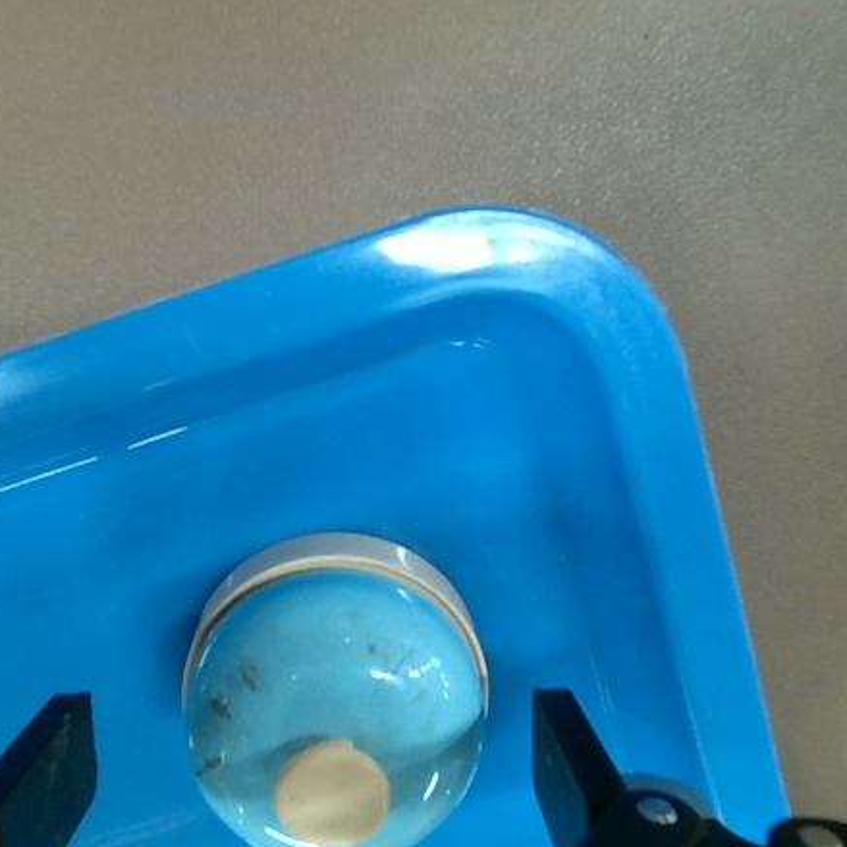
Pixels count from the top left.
The distance from the fingertips to the blue bell near (x=332, y=720) is 4 cm.
